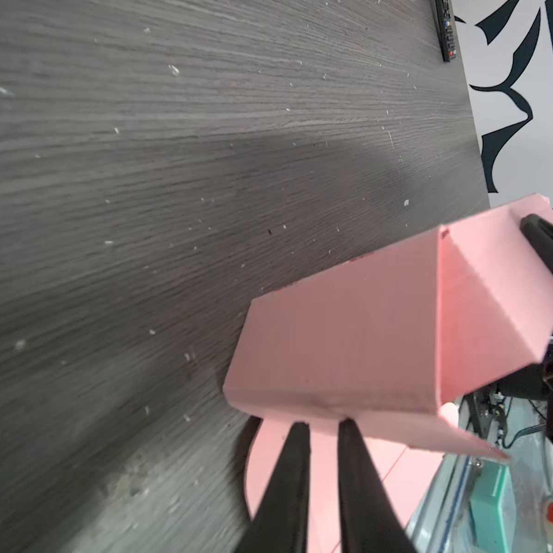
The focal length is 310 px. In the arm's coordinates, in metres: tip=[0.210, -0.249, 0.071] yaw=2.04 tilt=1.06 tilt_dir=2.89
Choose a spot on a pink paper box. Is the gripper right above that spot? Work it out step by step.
Pink paper box: at (410, 325)
Where the gripper would land: (216, 415)
Offset right in the picture ≈ -0.003 m
Offset up in the picture ≈ 0.031 m
Picture right, in the arm's axes = (cos(yaw), sin(yaw)) = (cos(2.04), sin(2.04)) = (-0.452, 0.892)
Picture up, in the arm's axes = (-sin(yaw), cos(yaw)) = (-0.892, -0.452)
Move = offset right × picture right + offset up × picture up = -0.003 × (-0.452, 0.892) + 0.031 × (-0.892, -0.452) = (-0.026, -0.017) m
Goal = tip + move = (0.210, -0.249) + (-0.026, -0.017) = (0.184, -0.266) m
Distance to move = √((-0.026)² + (-0.017)²) = 0.031 m
Lined up (within 0.02 m)? 0.031 ≥ 0.02, so no
